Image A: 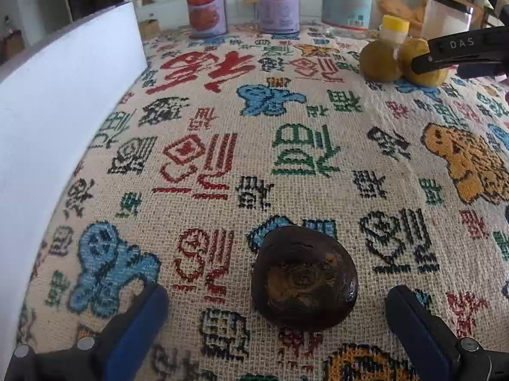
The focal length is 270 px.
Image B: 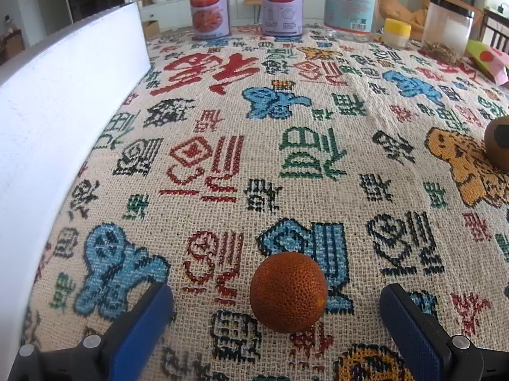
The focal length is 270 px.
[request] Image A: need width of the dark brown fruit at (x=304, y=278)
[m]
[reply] 0.039 m
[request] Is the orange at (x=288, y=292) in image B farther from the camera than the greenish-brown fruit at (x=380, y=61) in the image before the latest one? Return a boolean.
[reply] False
